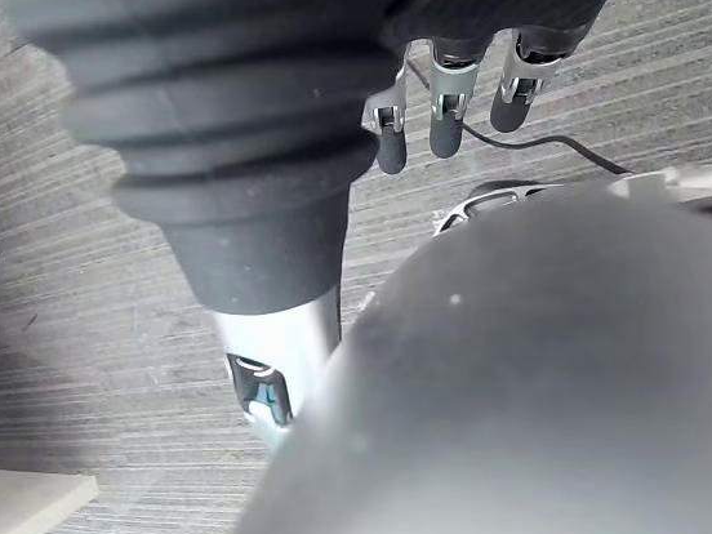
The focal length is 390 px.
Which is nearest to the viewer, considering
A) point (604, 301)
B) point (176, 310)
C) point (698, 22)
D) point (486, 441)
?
point (486, 441)

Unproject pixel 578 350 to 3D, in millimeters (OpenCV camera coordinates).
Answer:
(38, 14, 66)

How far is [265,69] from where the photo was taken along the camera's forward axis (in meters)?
0.04

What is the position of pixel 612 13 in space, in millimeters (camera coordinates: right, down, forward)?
(336, -331, 533)

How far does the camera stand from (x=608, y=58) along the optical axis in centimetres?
54.3

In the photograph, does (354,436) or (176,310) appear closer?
(354,436)

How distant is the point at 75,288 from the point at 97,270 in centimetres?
7.9

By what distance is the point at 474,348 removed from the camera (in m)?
0.07

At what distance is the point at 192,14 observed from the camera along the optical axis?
1.52 inches

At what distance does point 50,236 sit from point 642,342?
42.12 inches

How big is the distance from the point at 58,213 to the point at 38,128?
0.18m

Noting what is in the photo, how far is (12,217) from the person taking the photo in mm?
888

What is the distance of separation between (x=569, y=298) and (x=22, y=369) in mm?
1214

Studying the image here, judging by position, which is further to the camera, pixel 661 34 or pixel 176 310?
pixel 176 310

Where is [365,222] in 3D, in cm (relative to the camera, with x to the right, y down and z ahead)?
(1.7, -7.3, 65.5)

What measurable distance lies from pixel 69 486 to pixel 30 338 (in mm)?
366

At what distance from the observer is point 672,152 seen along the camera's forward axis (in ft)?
1.73

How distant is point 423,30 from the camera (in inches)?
2.55

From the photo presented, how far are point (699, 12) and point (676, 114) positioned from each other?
0.413 ft

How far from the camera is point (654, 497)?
0.05 meters

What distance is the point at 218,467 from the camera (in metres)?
0.78

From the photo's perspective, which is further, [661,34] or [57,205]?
[57,205]

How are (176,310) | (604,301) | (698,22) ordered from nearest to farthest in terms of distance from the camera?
1. (604,301)
2. (698,22)
3. (176,310)
